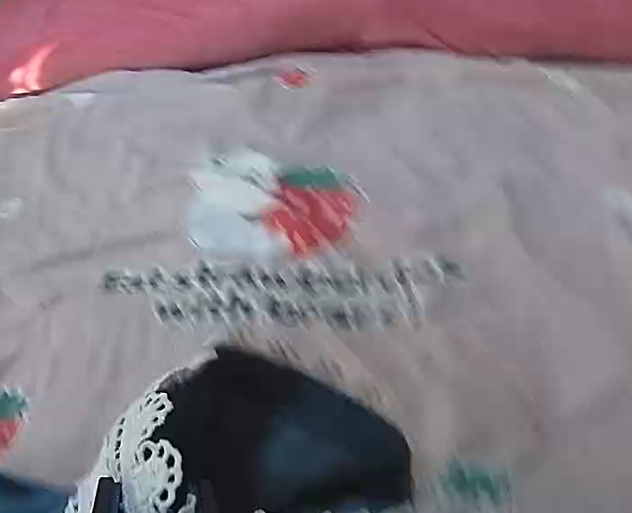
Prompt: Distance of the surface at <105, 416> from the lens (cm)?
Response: 30.5cm

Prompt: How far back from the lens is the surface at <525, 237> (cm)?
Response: 36.9cm

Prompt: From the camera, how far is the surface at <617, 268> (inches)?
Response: 13.2in

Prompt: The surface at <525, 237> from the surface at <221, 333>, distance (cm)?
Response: 22.1cm

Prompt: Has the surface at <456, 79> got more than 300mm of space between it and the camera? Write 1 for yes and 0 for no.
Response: 1

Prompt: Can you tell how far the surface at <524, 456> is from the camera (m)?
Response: 0.251m

